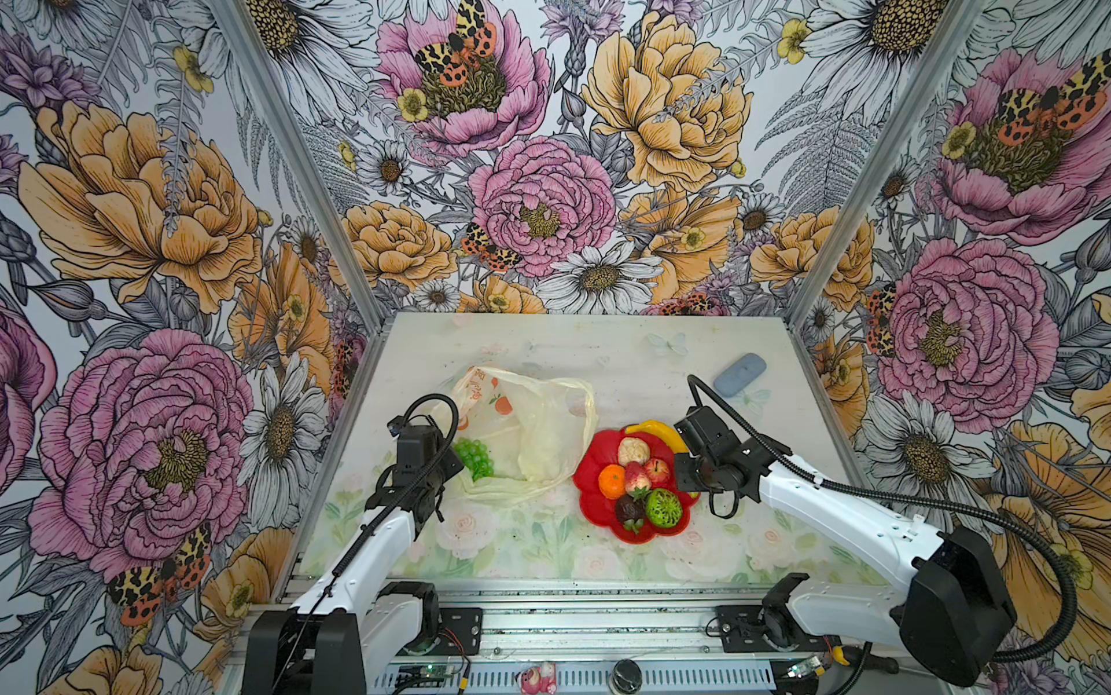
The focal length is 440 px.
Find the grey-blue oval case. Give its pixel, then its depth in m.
(742, 372), 1.088 m
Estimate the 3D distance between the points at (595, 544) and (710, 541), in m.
0.226
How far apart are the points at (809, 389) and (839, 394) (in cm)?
6.8
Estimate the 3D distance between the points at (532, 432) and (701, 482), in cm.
34.1
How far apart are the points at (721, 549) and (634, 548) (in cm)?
16.9
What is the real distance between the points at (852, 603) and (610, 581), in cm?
40.3
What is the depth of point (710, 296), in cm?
123.1
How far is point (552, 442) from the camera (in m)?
0.921
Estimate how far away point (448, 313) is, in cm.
127.3
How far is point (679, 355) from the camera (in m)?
1.166
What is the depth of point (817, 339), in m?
1.187
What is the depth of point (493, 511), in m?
0.892
